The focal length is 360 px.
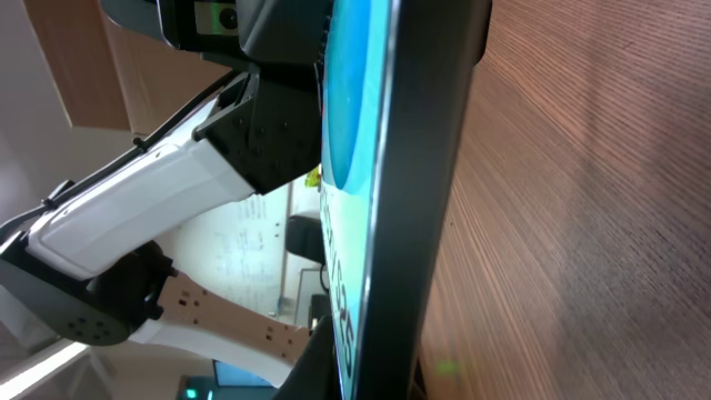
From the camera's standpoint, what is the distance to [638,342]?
0.612ft

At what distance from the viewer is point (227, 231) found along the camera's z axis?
8.926ft

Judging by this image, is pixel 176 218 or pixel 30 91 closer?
pixel 176 218

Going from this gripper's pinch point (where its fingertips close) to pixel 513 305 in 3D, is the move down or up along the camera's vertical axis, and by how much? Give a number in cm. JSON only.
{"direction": "down", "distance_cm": 5.1}

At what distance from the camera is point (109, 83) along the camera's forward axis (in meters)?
0.79

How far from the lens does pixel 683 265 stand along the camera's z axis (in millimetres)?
169

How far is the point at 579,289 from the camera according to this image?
8.96 inches

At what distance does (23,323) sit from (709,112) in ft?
9.94

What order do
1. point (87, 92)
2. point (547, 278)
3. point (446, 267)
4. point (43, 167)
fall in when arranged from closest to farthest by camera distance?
point (547, 278) < point (446, 267) < point (87, 92) < point (43, 167)

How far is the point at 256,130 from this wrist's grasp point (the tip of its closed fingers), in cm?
17.4

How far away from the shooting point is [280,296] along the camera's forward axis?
3.10 meters

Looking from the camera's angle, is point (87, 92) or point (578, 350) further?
point (87, 92)

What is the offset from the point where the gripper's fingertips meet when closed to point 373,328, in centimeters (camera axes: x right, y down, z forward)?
(0.3, -1.7, -4.4)

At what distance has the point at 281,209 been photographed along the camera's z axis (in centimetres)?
265.9

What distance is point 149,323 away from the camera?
342mm

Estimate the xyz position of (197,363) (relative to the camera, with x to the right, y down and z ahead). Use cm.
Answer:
(-137.5, 146.1, 317.9)

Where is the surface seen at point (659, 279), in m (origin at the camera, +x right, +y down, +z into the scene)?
(0.154, 0.040, 0.179)

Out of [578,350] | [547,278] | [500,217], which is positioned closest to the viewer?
[578,350]

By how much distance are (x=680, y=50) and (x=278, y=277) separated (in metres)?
3.02

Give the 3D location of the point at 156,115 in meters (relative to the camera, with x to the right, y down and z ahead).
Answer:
(-0.459, -0.198, 0.840)

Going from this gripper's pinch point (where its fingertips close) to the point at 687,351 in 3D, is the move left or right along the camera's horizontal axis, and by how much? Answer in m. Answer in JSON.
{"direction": "right", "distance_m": 0.154}

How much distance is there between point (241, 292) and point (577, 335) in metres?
3.11

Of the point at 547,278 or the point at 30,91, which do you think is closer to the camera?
the point at 547,278

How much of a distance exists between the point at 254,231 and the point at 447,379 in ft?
8.20

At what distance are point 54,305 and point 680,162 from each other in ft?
1.45

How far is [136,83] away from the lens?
79.8cm

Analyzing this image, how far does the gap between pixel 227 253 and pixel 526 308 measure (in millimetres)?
2807
